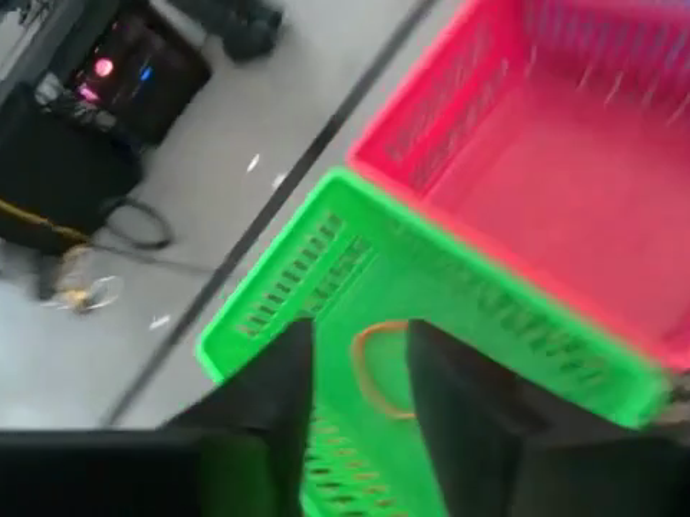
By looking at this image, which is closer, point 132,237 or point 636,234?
point 636,234

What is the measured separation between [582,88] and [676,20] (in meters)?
0.055

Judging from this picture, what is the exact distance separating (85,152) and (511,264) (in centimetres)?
216.8

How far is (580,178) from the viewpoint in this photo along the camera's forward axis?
224 millimetres

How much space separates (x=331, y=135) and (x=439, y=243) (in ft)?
5.171

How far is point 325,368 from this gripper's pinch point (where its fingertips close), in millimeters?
155

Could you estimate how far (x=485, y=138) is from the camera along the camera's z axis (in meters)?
0.250

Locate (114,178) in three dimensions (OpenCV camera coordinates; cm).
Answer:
(-105.7, -36.5, 207.1)

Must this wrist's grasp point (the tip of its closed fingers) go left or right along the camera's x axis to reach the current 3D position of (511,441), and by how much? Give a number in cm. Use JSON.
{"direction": "right", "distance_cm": 1.7}

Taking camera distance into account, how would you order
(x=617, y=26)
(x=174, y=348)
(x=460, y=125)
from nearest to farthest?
(x=617, y=26), (x=460, y=125), (x=174, y=348)

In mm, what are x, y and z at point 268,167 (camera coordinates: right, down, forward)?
(-301, -354, 1801)

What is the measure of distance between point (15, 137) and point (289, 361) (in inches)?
84.20

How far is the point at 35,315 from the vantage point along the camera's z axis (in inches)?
89.37

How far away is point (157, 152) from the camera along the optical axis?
2.218 metres

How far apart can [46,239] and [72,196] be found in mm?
251

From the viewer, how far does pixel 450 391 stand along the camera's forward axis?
78 millimetres

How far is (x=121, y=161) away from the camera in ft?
6.800

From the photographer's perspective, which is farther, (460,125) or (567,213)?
(460,125)

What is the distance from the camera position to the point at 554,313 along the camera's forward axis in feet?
0.526

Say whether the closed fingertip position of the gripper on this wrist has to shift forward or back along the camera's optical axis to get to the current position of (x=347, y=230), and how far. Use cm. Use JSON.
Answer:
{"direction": "forward", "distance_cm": 13.0}

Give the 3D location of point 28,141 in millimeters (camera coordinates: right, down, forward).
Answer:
(-1255, -464, 1765)

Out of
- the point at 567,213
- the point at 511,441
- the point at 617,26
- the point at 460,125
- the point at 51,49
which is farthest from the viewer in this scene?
the point at 51,49

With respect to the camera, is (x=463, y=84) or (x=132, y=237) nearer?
(x=463, y=84)

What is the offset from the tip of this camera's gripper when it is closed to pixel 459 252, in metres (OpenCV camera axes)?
(0.039, -0.023, 0.068)

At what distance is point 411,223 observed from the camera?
7.60 inches

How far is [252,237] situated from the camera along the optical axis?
1709 mm

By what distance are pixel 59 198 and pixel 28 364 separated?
866 millimetres
